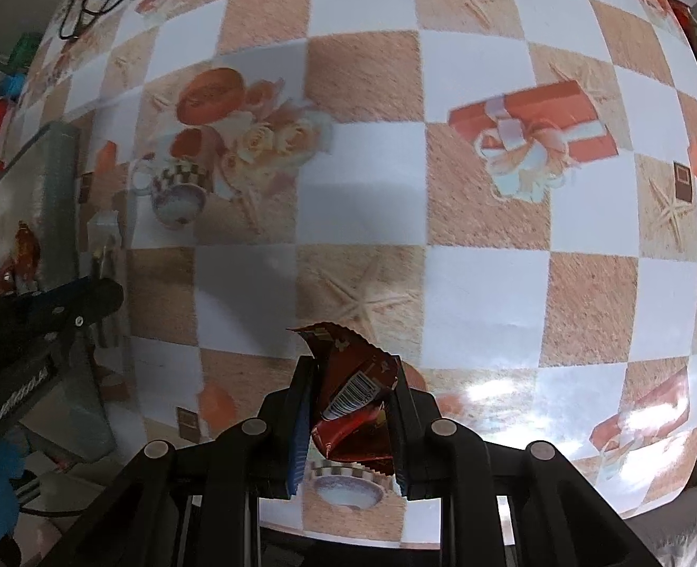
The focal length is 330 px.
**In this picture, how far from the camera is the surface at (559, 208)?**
Roughly 142 mm.

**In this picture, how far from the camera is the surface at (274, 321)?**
Roughly 175 mm.

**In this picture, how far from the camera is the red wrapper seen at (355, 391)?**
Roughly 96 mm.

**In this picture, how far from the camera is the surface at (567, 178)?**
Roughly 139 mm.

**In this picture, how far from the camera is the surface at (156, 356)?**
Roughly 194 mm.

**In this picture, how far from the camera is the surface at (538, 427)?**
Roughly 154 mm.

